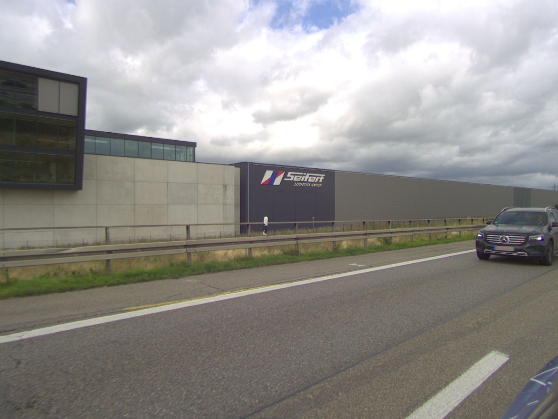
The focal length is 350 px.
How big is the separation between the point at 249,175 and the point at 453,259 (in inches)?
2678

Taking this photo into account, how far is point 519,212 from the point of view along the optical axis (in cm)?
1247

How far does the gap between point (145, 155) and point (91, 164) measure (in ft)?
30.4

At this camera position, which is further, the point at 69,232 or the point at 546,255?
the point at 69,232

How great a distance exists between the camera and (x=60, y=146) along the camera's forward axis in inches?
1953

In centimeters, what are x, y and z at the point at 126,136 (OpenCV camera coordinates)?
(-2926, -1349, 6477)

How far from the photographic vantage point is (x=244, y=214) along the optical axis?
77196 millimetres

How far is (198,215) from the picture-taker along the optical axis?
226ft

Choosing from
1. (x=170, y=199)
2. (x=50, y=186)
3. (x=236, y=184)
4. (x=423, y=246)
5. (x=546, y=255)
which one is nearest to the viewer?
(x=546, y=255)

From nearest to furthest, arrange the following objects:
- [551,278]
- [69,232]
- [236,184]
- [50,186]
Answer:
[551,278]
[50,186]
[69,232]
[236,184]

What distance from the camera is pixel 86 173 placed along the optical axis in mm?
55472

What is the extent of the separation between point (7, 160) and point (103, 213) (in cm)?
2822

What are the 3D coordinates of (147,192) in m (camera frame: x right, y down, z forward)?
(-24.05, -2.89, 62.10)

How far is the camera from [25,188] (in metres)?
50.2

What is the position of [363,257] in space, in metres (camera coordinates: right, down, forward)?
(2.64, 1.44, 11.08)

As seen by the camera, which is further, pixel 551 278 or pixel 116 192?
pixel 116 192

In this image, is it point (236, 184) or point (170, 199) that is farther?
point (236, 184)

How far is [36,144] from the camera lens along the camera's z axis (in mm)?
47792

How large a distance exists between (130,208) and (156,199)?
503cm

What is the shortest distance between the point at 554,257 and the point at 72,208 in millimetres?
60078

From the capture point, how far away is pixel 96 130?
6130 cm

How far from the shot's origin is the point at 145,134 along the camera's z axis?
67.2 meters

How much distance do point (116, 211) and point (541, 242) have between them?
6019 centimetres
